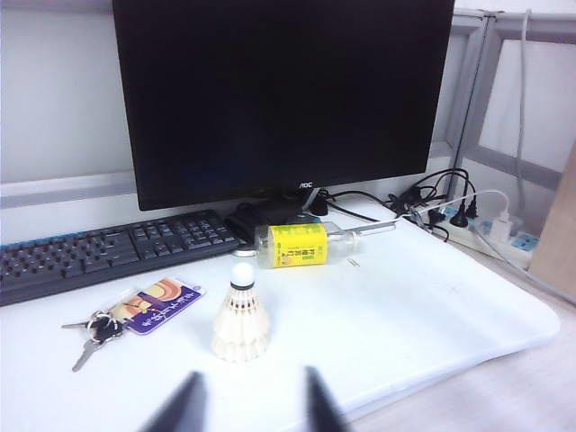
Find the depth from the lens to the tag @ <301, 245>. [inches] 24.1 in
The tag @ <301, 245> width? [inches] 3.2 in
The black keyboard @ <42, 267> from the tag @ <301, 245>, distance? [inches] 14.0 in
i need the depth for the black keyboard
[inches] 21.8 in
